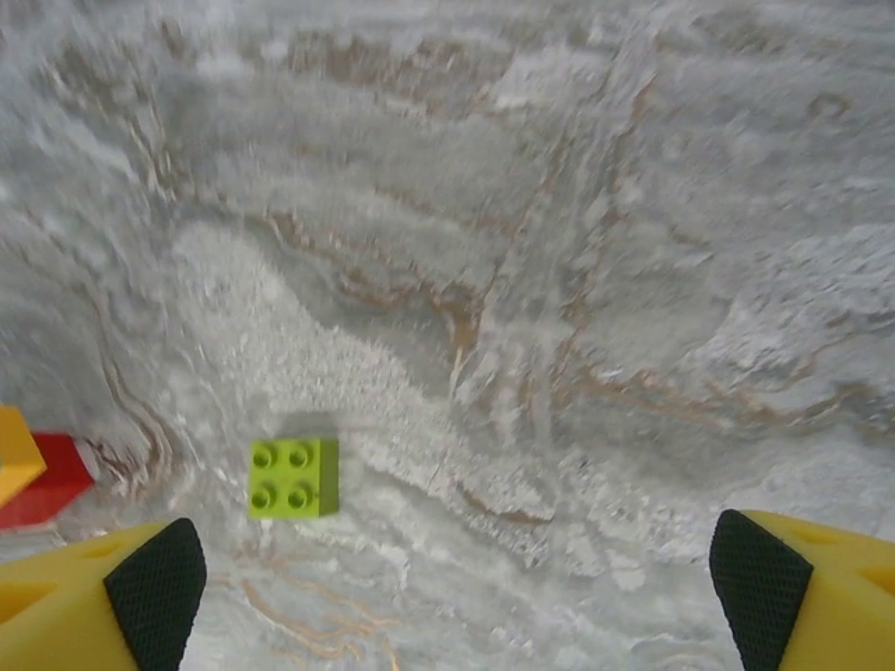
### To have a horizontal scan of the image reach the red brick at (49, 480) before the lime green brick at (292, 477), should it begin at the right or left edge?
Left

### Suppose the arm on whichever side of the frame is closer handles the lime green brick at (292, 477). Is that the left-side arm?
Yes

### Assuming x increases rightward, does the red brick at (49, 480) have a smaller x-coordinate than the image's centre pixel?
Yes

